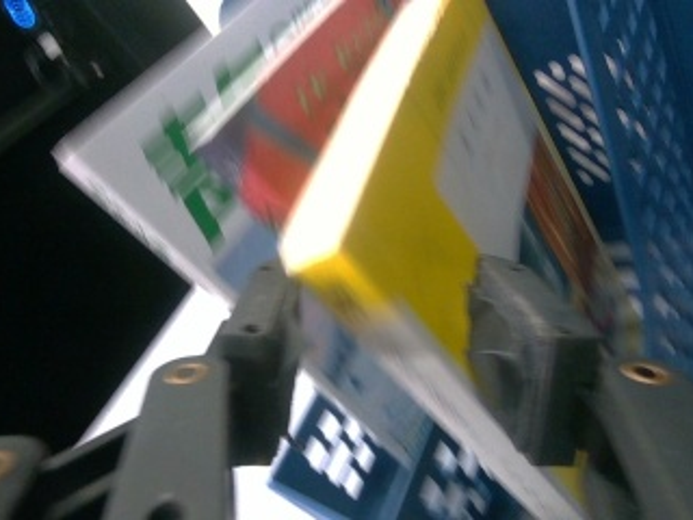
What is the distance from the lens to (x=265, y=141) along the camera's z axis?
0.468ft

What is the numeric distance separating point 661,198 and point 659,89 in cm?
5.1

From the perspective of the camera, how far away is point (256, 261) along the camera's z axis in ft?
0.755

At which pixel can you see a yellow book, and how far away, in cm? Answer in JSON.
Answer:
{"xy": [395, 217], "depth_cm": 9.8}

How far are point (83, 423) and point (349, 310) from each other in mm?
1393

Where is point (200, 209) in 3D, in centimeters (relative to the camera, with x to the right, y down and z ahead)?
(-6.7, -2.3, 21.5)

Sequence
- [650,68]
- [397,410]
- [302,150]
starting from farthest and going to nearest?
[397,410]
[650,68]
[302,150]

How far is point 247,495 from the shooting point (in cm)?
37.6

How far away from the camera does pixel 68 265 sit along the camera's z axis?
1275mm

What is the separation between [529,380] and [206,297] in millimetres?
683

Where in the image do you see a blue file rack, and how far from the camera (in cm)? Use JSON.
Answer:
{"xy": [687, 131], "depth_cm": 24.8}

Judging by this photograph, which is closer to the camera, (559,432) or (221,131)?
(559,432)

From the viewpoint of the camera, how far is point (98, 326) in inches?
51.26

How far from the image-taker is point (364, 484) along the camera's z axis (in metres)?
0.292

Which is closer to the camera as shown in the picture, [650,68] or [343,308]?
[343,308]

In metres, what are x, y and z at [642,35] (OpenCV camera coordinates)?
(0.127, -0.096, 0.201)

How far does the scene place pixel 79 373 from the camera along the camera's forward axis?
124.3 centimetres

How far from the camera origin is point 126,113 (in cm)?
19.8

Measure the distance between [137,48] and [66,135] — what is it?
1.110 feet
